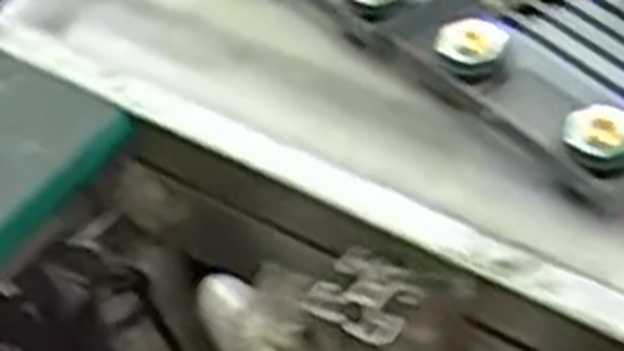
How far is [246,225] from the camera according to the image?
0.64 m

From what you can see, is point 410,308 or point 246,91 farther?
point 246,91

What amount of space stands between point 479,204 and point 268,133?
0.384 feet

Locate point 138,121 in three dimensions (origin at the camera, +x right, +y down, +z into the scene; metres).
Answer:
(-0.085, -0.027, 0.642)

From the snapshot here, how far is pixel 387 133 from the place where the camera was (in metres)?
0.60

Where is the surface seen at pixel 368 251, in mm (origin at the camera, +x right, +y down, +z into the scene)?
(25, 34, 571)

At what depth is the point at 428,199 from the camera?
0.57m

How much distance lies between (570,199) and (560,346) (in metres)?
0.06

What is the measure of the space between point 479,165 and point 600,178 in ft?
0.20

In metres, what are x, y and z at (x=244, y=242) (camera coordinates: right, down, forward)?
(-0.034, 0.034, 0.658)

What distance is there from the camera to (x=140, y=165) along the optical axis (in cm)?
66.4

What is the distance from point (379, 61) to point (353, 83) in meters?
0.02

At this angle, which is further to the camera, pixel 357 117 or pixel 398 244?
pixel 357 117

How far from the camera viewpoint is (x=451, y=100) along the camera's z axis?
0.59m

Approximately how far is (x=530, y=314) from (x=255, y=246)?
0.568ft

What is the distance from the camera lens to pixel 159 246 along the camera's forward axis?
0.70 meters

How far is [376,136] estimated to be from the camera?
60.7 centimetres

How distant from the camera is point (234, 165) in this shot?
60.9 cm

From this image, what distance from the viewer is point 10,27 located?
70.1cm

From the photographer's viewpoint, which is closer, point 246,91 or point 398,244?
point 398,244

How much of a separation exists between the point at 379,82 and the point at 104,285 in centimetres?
18.9
